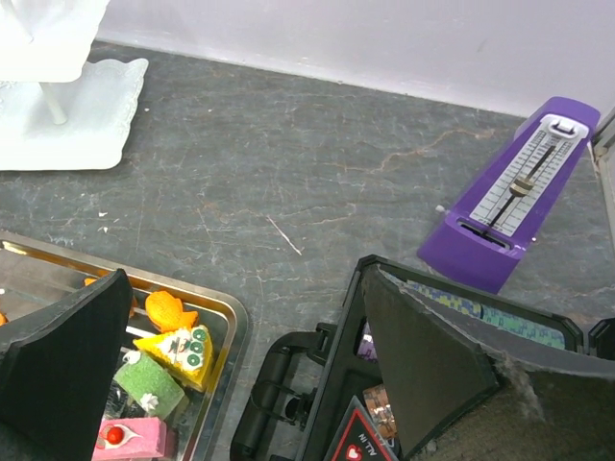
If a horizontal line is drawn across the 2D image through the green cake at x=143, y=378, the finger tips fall above it.
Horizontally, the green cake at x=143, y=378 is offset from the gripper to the left.
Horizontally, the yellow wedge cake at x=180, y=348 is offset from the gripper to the left.
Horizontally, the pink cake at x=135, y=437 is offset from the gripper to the left.
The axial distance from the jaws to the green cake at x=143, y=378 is 4.8 cm.
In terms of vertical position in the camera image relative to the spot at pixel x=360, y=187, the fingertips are further down.
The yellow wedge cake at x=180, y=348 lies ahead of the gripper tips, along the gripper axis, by 7.8 cm.
